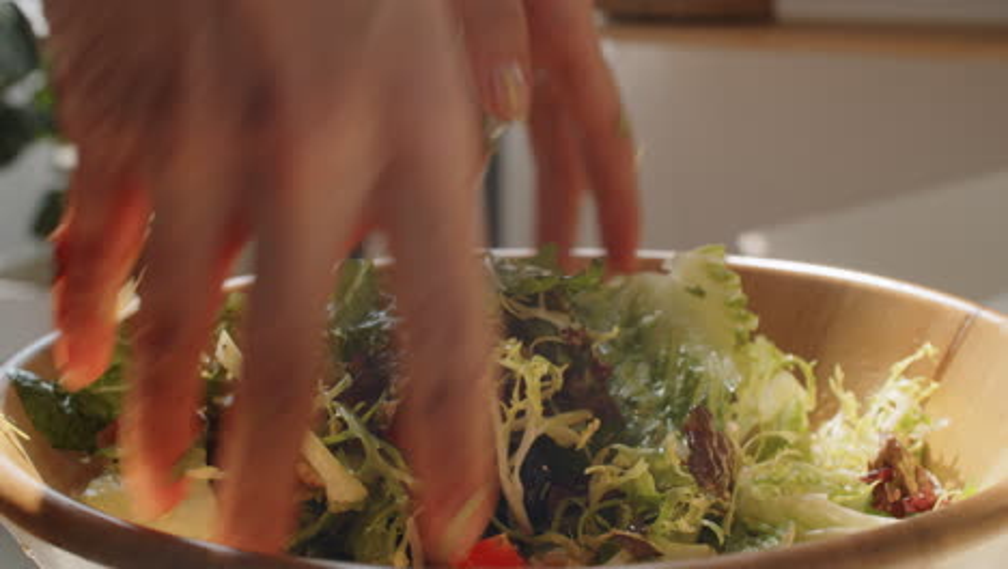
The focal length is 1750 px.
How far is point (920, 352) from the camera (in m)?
0.439
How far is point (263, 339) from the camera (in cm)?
27.5
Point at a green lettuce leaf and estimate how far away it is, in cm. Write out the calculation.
Pixel: (673, 341)
Opposite edges: (638, 442), (703, 248)
Size in the image = sqrt((703 - 638)^2 + (442 - 248)^2) = 205 px
Real size ≈ 5.4 cm
Depth = focal length * real size / size in the image = 1750 * 5.4 / 205 = 46.1 cm
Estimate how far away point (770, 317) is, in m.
0.490
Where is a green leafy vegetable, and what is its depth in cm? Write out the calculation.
Pixel: (67, 410)
Opposite edges: (14, 386), (110, 423)
Size in the image = sqrt((110 - 14)^2 + (423 - 386)^2) = 103 px
Real size ≈ 2.4 cm
Depth = focal length * real size / size in the image = 1750 * 2.4 / 103 = 40.8 cm
